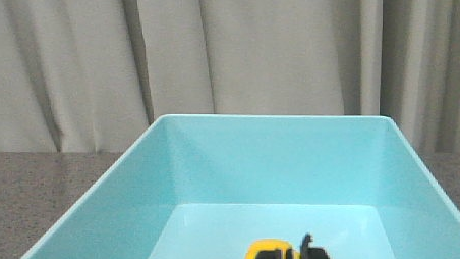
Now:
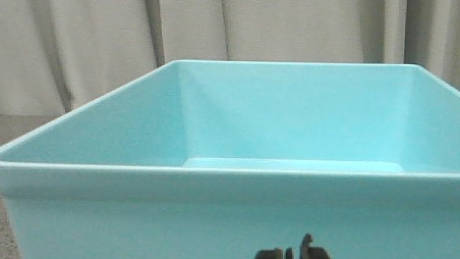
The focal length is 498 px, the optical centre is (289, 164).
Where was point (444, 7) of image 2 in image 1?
[417, 45]
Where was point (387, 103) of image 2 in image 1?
[362, 151]
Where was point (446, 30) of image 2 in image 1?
[420, 66]
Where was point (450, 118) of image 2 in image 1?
[416, 185]
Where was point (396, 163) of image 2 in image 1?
[371, 206]
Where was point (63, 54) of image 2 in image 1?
[52, 94]
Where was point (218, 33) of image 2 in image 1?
[202, 73]
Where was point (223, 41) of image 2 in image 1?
[207, 79]
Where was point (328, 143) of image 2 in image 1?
[308, 188]
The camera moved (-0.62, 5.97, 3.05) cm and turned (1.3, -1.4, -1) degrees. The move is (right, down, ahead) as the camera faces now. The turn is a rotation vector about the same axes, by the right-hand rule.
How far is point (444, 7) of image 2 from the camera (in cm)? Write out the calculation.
In image 1: (417, 45)
Lens distortion: small
Without the rotation = (417, 45) rotated by (-1.3, 1.4, 1) degrees = (431, 58)
Disparity in y = 58 - 7 = 51 px
Pixels from centre = 58 - 164 = -106 px
Depth = (focal length * move down - pixels from centre * move ahead) / disparity = (498 * 5.97 - (-106) * 3.05) / 51 = (2973.06 - (-323.3)) / 51 = 3296.36 / 51 = 64.6 cm
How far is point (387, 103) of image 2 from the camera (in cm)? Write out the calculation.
In image 1: (362, 151)
Lens distortion: small
Without the rotation = (362, 151) rotated by (-1.3, 1.4, 1) degrees = (375, 164)
Disparity in y = 164 - 103 = 61 px
Pixels from centre = 164 - 164 = 0 px
Depth = (focal length * move down - pixels from centre * move ahead) / disparity = (498 * 5.97 - 0 * 3.05) / 61 = (2973.06 - 0) / 61 = 2973.06 / 61 = 48.7 cm
